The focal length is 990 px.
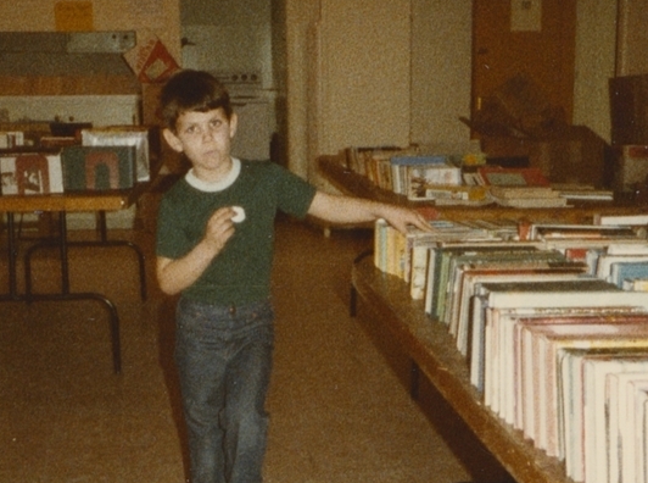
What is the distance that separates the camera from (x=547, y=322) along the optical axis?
5.36ft

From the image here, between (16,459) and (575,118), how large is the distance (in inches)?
242

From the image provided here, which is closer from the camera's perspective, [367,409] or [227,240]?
[227,240]

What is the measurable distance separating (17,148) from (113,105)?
365 centimetres

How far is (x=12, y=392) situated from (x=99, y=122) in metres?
4.21

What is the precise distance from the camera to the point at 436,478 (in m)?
2.89

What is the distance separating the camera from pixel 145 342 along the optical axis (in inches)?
172

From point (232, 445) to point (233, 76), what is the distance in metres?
7.57

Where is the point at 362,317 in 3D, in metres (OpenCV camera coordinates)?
(0.19, 0.37, 4.78)

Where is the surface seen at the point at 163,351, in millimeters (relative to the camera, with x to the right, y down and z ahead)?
(-681, 469, 4217)

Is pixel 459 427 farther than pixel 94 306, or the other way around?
pixel 94 306

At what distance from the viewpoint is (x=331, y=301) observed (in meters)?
5.11

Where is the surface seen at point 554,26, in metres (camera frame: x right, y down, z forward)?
(1.67, -1.55, 7.18)

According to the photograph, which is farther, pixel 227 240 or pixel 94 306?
pixel 94 306

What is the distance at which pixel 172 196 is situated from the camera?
2.18m

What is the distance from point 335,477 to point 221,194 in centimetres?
110

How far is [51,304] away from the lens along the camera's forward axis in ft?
16.9

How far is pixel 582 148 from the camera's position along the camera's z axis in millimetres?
5487

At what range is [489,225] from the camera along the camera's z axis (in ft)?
8.86

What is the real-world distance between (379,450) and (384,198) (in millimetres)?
1101

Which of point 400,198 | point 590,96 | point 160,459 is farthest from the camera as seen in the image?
point 590,96

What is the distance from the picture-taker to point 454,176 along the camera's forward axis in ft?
12.9

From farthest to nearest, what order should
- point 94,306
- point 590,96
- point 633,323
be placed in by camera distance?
point 590,96
point 94,306
point 633,323
